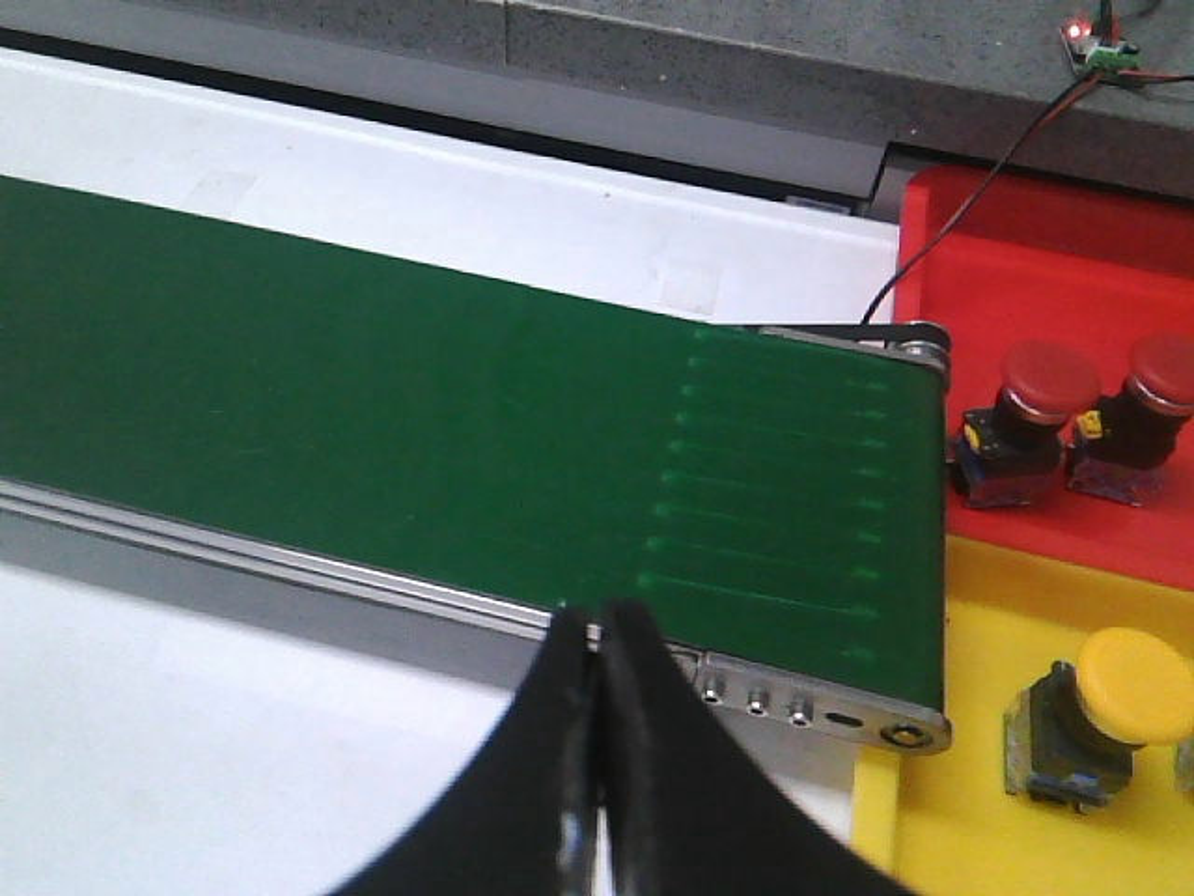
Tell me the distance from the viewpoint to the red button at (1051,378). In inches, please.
Roughly 14.3 in.
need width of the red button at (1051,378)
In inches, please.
Close to 1.4 in.
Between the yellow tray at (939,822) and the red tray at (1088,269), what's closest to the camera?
The yellow tray, I think.
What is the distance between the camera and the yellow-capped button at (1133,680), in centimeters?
Close to 28.7 cm.
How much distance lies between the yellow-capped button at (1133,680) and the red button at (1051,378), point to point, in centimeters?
Just about 12.4 cm.
